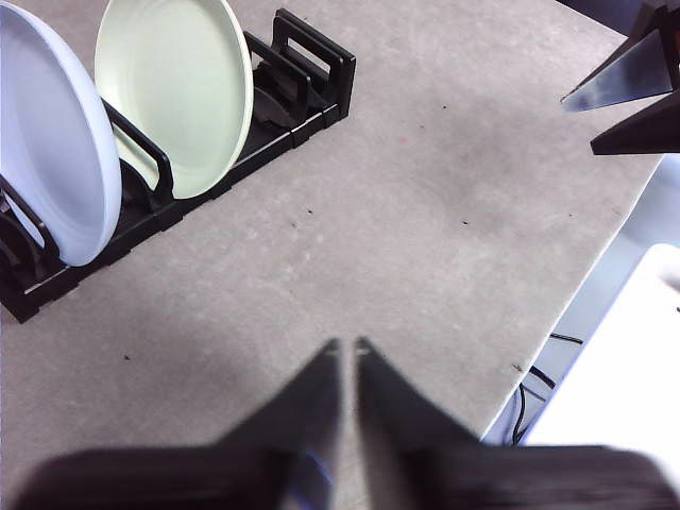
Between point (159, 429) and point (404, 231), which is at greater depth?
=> point (404, 231)
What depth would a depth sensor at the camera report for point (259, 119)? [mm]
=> 545 mm
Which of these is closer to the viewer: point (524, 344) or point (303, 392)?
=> point (303, 392)
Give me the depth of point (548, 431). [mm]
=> 403 mm
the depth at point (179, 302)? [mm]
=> 422 mm
